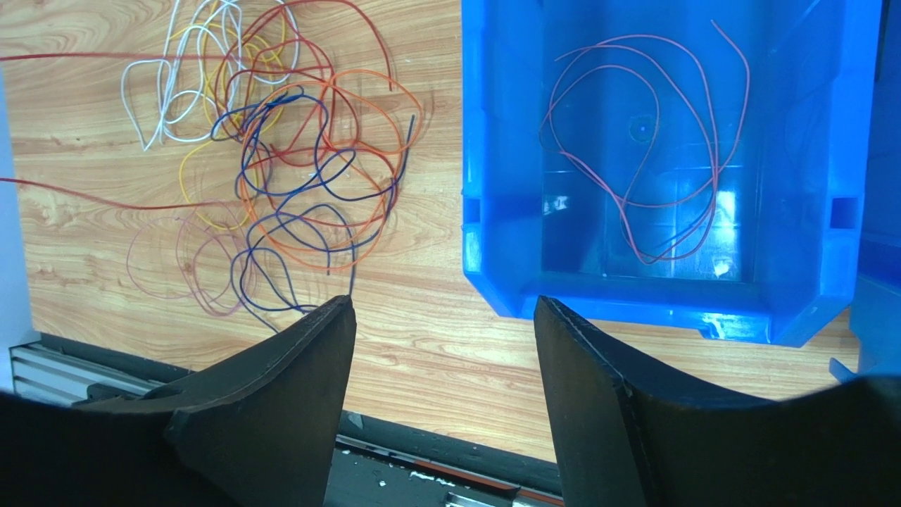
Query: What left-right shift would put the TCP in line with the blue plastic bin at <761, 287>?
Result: Probably 17 cm right.
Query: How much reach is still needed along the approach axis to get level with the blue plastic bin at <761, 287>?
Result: Around 6 cm forward.
